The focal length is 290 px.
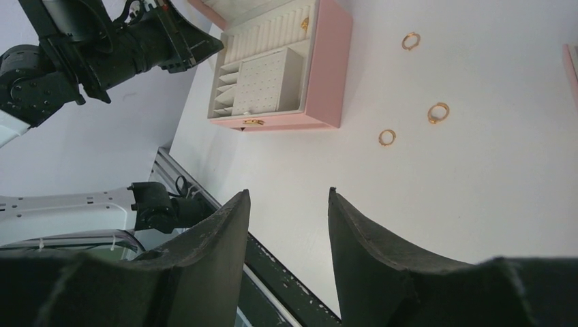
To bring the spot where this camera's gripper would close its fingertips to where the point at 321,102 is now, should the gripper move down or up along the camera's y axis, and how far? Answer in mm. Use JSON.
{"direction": "up", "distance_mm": 99}

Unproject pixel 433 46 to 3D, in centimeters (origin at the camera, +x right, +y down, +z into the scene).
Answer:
(17.0, -14.1, 35.1)

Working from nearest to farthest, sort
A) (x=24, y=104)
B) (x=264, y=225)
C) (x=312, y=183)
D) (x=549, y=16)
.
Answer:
(x=549, y=16) < (x=24, y=104) < (x=312, y=183) < (x=264, y=225)

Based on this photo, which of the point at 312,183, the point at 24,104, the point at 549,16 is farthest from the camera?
the point at 312,183

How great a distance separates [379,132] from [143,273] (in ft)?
1.219

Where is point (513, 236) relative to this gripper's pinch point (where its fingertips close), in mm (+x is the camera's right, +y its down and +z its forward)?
(211, 51, 124)

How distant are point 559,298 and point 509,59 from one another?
350 mm

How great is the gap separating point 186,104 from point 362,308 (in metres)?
0.777

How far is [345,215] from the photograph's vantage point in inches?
4.22

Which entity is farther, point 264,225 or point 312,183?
point 264,225

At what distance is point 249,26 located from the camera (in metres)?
0.495

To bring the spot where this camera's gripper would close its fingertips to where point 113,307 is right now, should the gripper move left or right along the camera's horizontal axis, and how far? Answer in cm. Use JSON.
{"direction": "left", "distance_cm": 2.3}

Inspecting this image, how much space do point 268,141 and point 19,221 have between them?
386mm

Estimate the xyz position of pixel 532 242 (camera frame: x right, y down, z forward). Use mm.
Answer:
(219, 71, 263)

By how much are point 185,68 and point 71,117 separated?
1.440 feet

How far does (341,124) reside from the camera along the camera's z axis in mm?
426

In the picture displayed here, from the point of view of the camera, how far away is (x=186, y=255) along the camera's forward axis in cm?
7.1

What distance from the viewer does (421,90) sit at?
0.353 m

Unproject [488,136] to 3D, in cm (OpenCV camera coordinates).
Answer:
(20.2, -2.8, 29.9)

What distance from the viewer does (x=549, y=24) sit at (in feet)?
0.914

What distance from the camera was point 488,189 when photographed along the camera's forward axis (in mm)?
292

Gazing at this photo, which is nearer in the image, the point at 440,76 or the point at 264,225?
the point at 440,76

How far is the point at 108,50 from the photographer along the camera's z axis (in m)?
0.340

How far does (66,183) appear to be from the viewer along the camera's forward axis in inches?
28.35

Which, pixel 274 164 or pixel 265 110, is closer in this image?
pixel 265 110

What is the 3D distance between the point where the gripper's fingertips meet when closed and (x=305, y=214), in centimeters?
30.4

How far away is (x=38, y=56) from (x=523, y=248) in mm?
536
